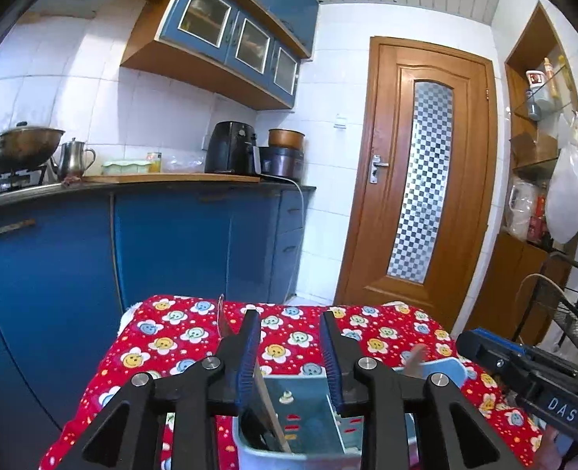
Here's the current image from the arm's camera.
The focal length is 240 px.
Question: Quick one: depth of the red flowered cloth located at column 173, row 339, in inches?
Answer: 11.5 inches

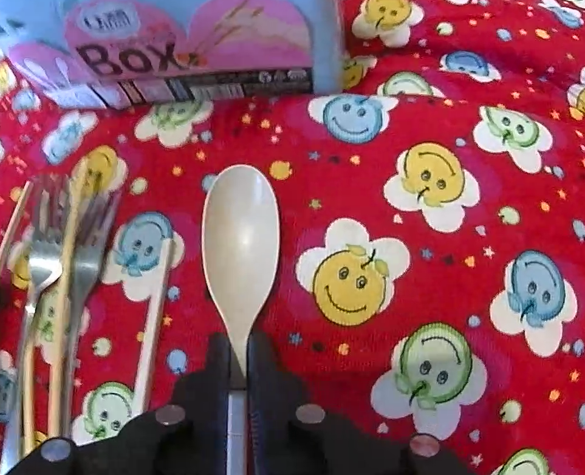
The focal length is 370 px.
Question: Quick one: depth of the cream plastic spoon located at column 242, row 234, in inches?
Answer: 5.5 inches

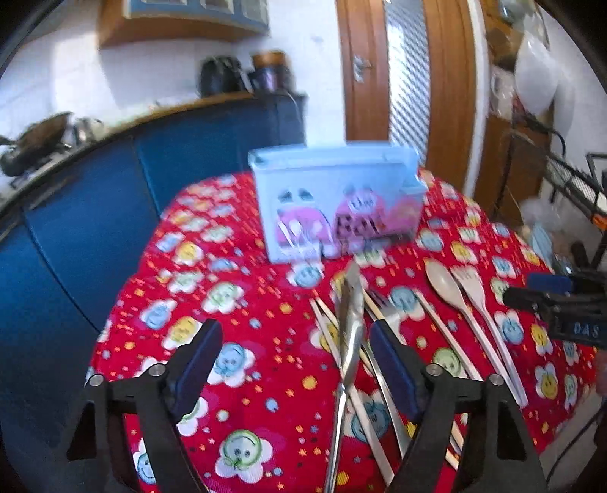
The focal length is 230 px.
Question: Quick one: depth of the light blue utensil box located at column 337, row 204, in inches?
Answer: 8.6 inches

